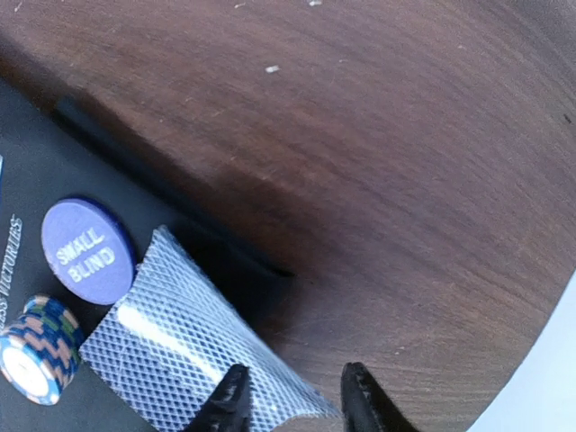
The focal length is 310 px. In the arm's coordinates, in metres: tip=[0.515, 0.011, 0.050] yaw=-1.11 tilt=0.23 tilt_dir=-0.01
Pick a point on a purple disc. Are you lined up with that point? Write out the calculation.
Purple disc: at (86, 247)
Going straight down, the gripper lands at: (287, 323)
Offset right in the image ≈ -0.077 m
Offset up in the image ≈ 0.042 m
Image right, in the arm's axes = (cos(yaw), sin(yaw)) = (cos(-1.11), sin(-1.11)) = (0.445, -0.896)
Image up, in the arm's axes = (-sin(yaw), cos(yaw)) = (0.896, 0.445)
Move = offset right × image right + offset up × image up = -0.077 × (0.445, -0.896) + 0.042 × (0.896, 0.445) = (0.003, 0.088) m
Goal = tip + move = (0.515, 0.011) + (0.003, 0.088) = (0.518, 0.099) m
Distance to move = √(0.003² + 0.088²) = 0.088 m
Lined up (within 0.02 m)? 0.088 ≥ 0.02, so no
